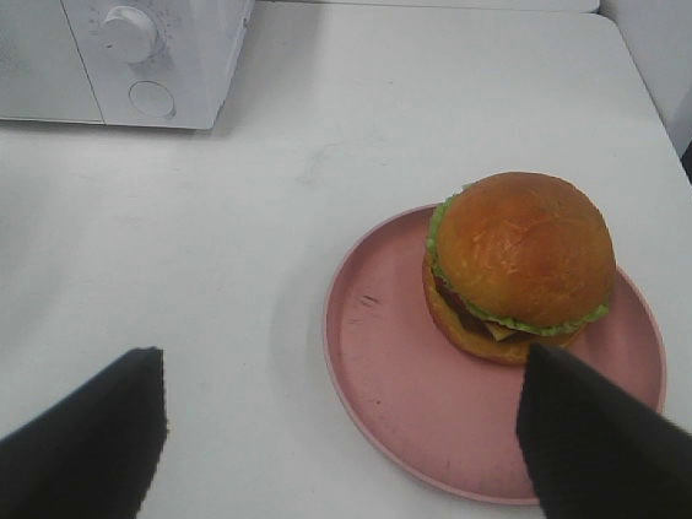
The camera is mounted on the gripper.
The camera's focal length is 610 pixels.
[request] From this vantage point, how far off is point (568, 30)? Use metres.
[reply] approximately 0.639 metres
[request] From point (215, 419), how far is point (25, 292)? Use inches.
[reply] approximately 6.5 inches
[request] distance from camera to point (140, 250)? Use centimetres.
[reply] approximately 44.2 centimetres
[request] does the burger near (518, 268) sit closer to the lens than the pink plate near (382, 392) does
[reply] yes
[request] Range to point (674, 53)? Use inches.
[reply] approximately 20.9 inches
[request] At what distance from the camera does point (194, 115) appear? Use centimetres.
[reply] approximately 49.1 centimetres
